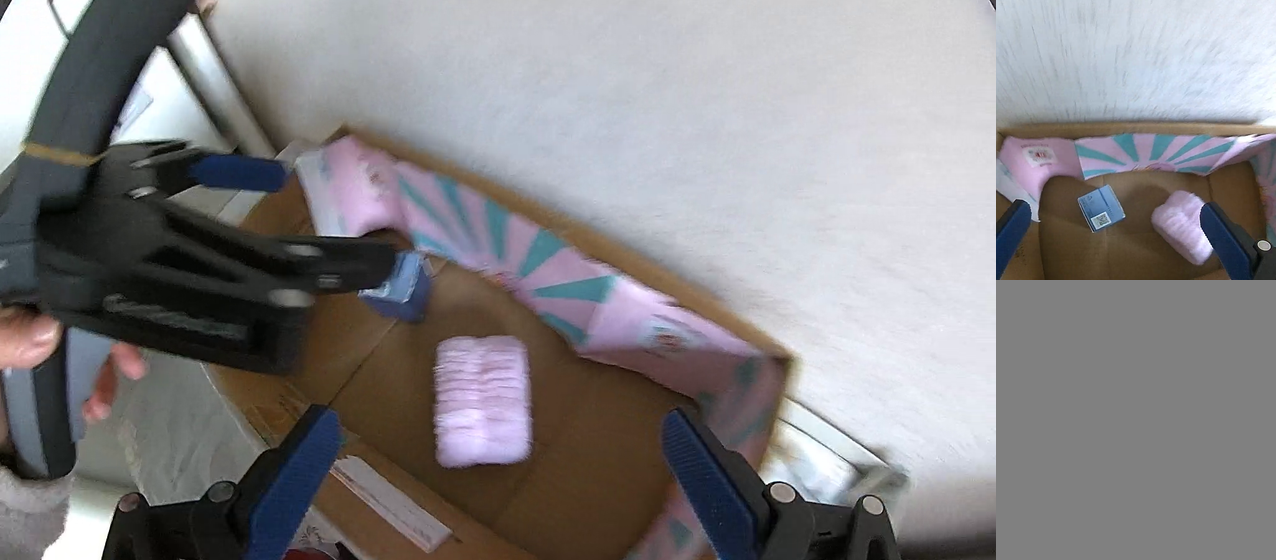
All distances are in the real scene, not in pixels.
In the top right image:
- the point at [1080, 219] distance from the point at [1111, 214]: 40 mm
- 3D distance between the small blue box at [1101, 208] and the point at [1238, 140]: 173 mm
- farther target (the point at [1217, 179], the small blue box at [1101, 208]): the point at [1217, 179]
